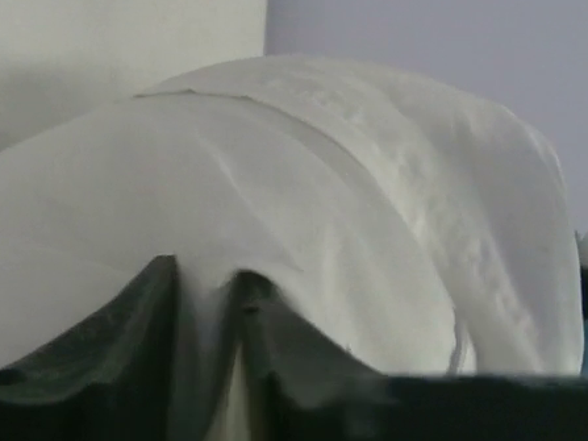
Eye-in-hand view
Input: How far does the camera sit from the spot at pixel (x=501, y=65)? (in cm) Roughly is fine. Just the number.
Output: 76
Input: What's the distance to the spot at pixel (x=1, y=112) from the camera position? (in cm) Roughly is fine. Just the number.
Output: 35
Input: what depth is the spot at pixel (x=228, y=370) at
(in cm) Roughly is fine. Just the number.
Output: 11
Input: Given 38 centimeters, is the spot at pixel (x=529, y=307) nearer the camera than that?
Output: yes
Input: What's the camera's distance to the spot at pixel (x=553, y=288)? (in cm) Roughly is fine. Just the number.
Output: 18
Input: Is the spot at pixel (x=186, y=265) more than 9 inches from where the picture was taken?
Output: no
